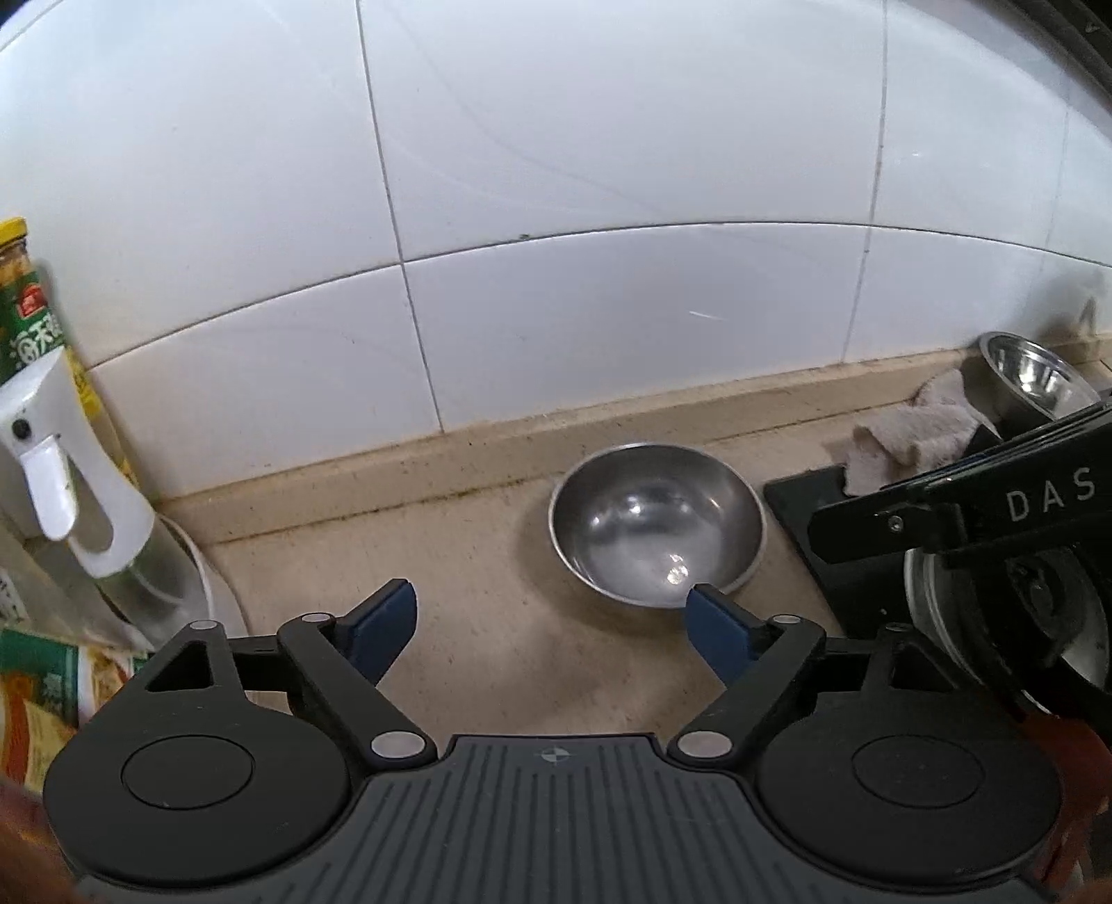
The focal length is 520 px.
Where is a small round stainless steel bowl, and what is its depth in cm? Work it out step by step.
Location: (657, 533)
Opposite edges: (548, 526), (765, 526)
Size in the image = 765 - 548 = 217 px
Actual size ≈ 11.4 cm
Distance from the camera = focal length * actual size / size in the image = 520 * 11.4 / 217 = 27.3 cm
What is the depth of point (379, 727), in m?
0.063
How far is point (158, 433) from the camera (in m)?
0.284
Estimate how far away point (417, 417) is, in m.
0.334
